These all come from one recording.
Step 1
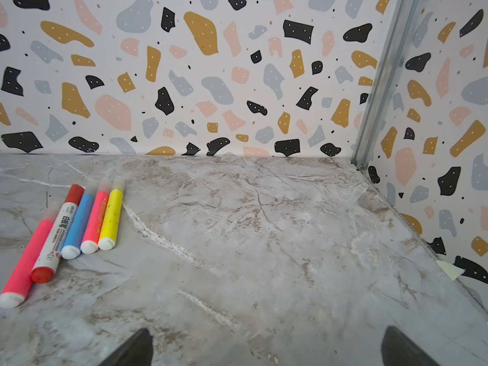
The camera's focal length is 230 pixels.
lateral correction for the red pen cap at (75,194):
left
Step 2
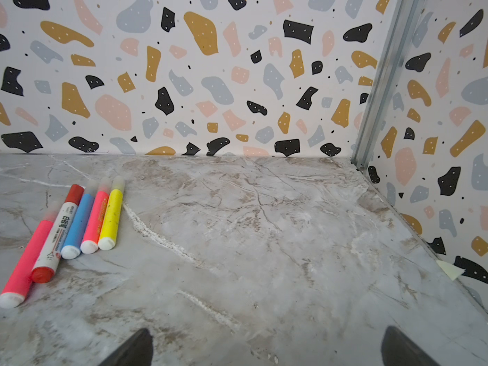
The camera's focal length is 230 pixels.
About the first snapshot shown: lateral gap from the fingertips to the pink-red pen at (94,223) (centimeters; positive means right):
-19.4
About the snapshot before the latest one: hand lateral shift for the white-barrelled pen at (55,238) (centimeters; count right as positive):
-21.8
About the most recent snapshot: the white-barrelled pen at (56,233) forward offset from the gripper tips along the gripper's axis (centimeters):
14.9
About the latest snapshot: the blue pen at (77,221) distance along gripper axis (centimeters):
17.2
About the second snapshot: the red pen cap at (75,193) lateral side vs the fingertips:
left
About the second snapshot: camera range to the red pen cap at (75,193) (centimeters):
30.3
